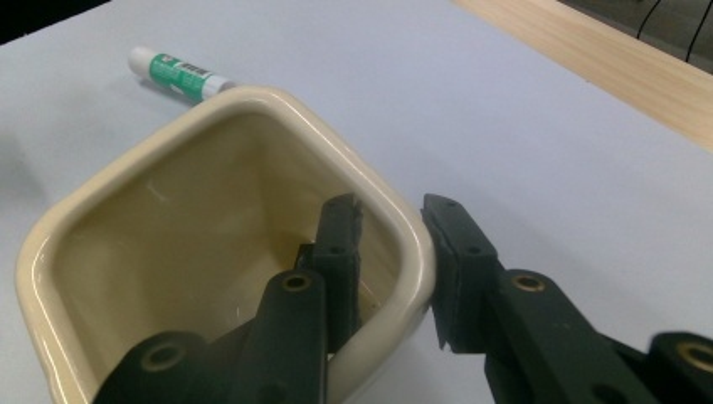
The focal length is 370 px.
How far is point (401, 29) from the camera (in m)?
0.323
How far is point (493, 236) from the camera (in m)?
0.221
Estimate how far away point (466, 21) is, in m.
0.323
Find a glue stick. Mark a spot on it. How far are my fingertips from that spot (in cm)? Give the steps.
Where the fingertips would meet: pixel (384, 222), depth: about 11.2 cm
Glue stick: pixel (194, 81), depth: about 27.4 cm
Forward = object depth - fingertip depth = 27.4 - 11.2 = 16.2 cm
Right of the fingertips: about -13.0 cm
Down from the fingertips: about -9.7 cm
Straight-line distance = sqrt(forward^2 + right^2 + down^2) = sqrt(16.2^2 + (-13.0)^2 + (-9.7)^2) = 22.9 cm
